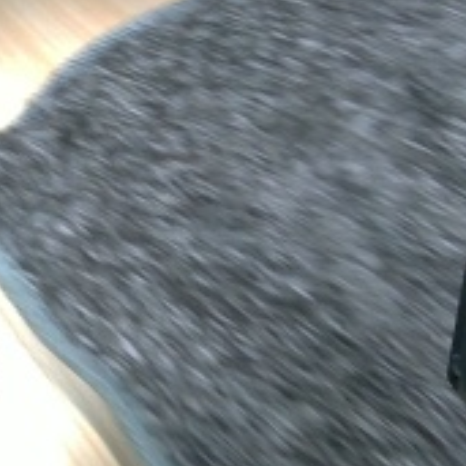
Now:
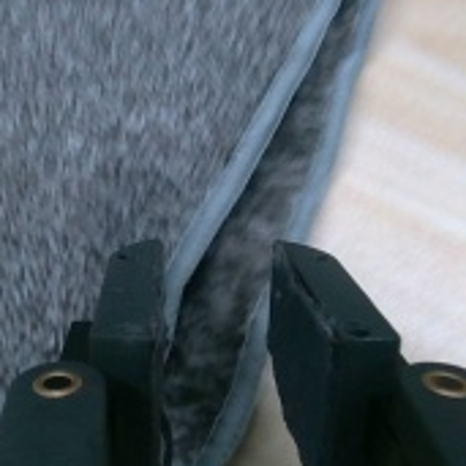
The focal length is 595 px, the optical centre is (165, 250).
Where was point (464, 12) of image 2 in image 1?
out of view
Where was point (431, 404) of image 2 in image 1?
on the gripper
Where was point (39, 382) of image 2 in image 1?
on the gripper
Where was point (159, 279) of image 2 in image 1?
on the gripper
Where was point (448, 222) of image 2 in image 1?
out of view
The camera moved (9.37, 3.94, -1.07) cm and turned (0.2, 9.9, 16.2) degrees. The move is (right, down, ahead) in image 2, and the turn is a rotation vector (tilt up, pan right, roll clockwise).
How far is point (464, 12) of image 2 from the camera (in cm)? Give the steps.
In image 1: out of view, so can't triangulate
Estimated depth ≈ 16.5 cm
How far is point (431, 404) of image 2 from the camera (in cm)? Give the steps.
In image 1: it moves with the camera, so can't triangulate
Estimated depth ≈ 6.4 cm
